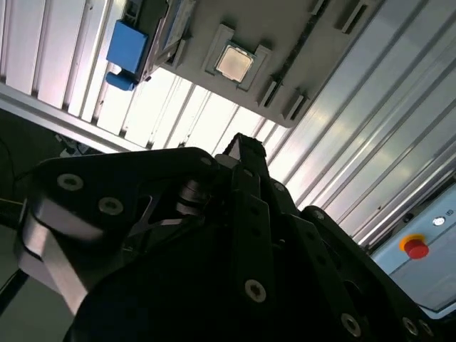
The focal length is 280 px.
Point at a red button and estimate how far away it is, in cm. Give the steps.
Location: (415, 249)
Endpoints: (410, 240), (422, 257)
Apparent size = √((422 - 410)² + (257 - 240)²) = 21 px
Real size ≈ 3.0 cm
Distance from the camera = focal length · real size / apparent size = 280 · 3.0 / 21 = 40.0 cm
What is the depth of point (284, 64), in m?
0.33
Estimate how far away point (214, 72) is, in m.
0.33
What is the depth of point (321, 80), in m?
0.34
